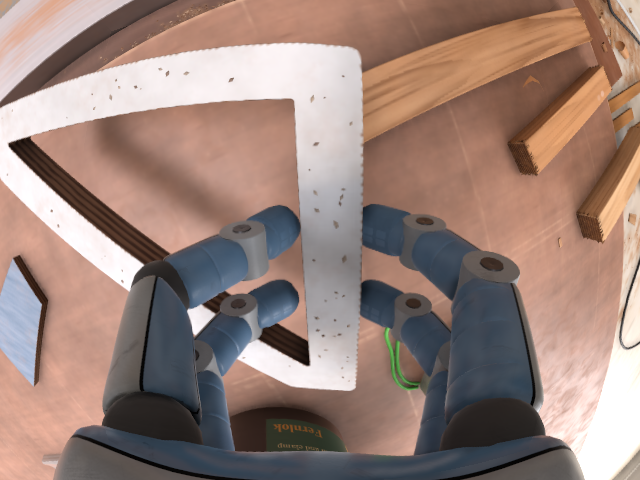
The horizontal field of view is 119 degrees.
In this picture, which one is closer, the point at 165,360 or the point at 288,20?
the point at 165,360

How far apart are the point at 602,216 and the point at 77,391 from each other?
2.082ft

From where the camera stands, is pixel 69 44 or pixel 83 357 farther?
pixel 83 357

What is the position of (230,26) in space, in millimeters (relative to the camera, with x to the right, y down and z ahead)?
(-70, -168, 195)

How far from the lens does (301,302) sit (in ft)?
0.836

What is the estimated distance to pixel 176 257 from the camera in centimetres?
8.5

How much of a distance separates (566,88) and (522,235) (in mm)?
191

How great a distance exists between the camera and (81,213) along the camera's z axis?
0.121 metres

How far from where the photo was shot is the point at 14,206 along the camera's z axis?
7.55 inches

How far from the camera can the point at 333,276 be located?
12.6 cm

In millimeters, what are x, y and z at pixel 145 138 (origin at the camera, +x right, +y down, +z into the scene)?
(-136, -79, 206)

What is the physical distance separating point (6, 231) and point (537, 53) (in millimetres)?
553

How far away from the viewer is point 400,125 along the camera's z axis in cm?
23.4

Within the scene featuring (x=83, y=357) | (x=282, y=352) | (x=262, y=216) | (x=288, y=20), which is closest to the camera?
(x=262, y=216)

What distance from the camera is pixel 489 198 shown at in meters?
0.261

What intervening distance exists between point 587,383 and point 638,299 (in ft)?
0.755

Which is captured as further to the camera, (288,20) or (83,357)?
(83,357)

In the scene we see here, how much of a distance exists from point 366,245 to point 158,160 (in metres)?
0.181

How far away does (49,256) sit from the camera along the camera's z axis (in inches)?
8.24

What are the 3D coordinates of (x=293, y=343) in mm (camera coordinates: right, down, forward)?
(-14, 55, 159)

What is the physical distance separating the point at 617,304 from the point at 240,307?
0.606 metres

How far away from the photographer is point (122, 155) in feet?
0.672

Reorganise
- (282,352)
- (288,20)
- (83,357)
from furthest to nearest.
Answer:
(83,357), (288,20), (282,352)
